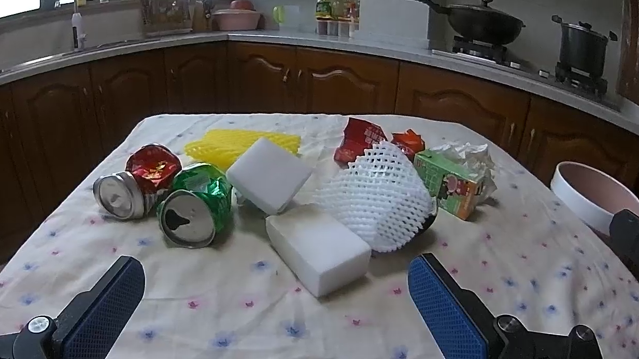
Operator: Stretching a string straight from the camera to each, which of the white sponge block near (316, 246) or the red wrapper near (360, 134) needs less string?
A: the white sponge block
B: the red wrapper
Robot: A
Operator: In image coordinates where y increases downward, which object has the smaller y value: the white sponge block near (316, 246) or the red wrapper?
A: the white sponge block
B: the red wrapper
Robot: B
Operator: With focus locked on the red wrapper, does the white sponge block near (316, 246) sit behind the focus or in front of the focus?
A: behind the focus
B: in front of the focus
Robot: B
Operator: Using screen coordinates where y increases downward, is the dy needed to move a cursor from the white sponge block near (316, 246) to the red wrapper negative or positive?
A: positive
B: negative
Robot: B
